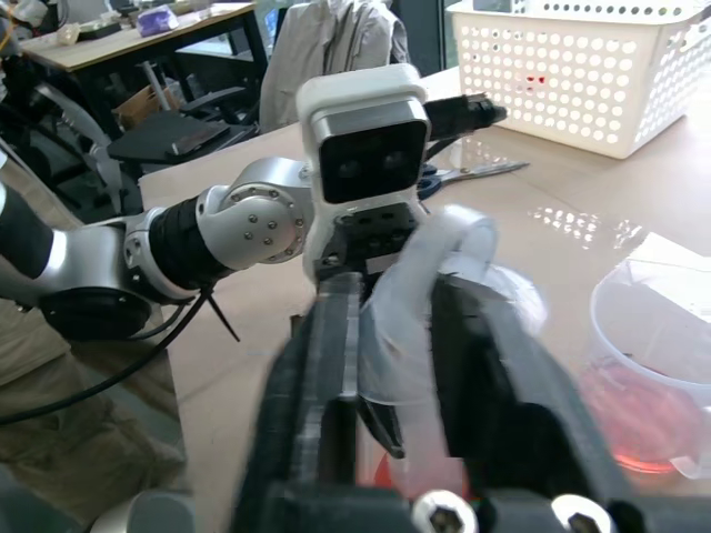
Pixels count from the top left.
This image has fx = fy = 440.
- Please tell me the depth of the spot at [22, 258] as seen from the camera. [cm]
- 24.8 centimetres
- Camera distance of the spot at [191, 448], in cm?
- 28.3 centimetres
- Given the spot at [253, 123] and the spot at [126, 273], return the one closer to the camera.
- the spot at [126, 273]
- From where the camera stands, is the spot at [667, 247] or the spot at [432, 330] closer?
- the spot at [432, 330]
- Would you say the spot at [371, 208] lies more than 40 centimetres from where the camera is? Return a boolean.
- false
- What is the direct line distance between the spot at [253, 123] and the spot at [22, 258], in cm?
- 92.7 centimetres
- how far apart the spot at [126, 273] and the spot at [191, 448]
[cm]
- 12.1 centimetres
